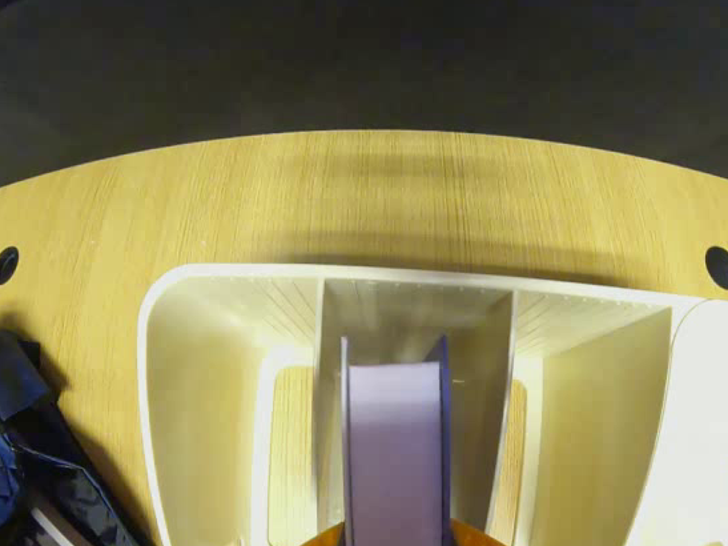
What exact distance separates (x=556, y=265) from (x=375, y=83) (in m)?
0.244

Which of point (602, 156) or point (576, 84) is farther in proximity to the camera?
point (602, 156)

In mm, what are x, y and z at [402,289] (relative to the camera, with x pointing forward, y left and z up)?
(185, -17, -8)

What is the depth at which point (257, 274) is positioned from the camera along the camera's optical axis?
18.4 centimetres

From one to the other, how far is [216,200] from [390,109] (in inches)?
7.90

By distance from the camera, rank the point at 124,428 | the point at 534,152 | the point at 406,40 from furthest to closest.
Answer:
the point at 534,152 > the point at 124,428 > the point at 406,40

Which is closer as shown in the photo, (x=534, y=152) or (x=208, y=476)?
(x=208, y=476)

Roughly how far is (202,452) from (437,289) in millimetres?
183

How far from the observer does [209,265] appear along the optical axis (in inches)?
7.37

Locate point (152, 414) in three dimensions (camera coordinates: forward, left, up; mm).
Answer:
(181, 106, -74)

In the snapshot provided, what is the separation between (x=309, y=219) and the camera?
1.325 feet

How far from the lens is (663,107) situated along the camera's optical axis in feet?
0.920

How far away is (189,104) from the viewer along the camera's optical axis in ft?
1.162

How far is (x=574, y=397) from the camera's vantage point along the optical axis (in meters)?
0.267

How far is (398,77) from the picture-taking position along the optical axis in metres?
0.317

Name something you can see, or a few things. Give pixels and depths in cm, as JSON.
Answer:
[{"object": "bookshelf", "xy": [206, 389], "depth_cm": 24.6}]

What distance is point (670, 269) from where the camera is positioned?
14.25 inches

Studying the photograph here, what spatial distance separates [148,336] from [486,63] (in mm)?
305
